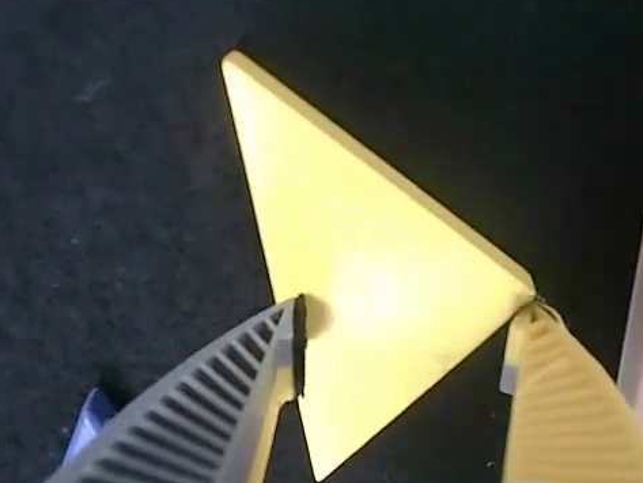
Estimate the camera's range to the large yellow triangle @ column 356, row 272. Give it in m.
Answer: 0.112
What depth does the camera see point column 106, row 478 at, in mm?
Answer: 82
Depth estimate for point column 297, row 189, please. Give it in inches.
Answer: 4.1
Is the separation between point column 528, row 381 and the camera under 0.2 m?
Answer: yes
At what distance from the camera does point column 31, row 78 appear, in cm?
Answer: 9.9
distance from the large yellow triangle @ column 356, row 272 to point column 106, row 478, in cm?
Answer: 5.2
